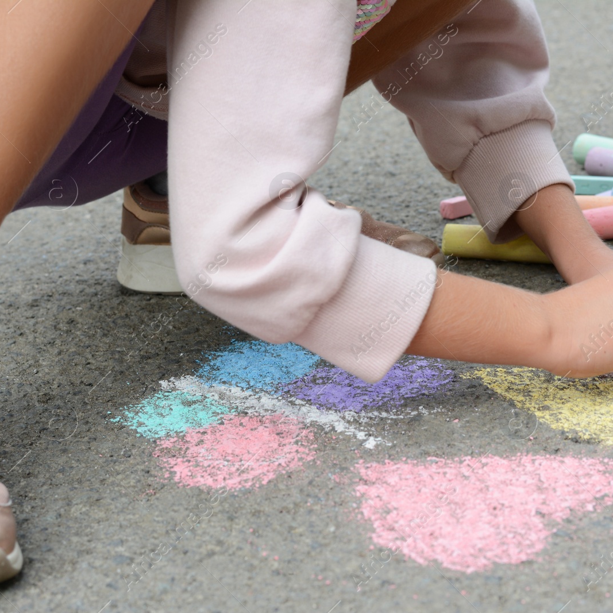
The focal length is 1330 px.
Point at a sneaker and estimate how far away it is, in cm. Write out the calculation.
Location: (158, 251)
Endpoints: (122, 240), (431, 240)
Apparent size = 431 - 122 = 309 px
Actual size ~ 18.9 cm
Distance from the camera = focal length * actual size / apparent size = 1330 * 18.9 / 309 = 81.3 cm
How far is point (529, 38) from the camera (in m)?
0.791
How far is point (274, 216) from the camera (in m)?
0.614
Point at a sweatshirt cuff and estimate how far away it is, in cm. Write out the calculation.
Location: (373, 311)
Endpoints: (334, 362), (413, 255)
Apparent size = sqrt((413 - 334)**2 + (362 - 255)**2) = 133 px
Actual size ~ 6.3 cm
Distance from the camera = focal length * actual size / apparent size = 1330 * 6.3 / 133 = 63.0 cm
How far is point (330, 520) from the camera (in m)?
0.617
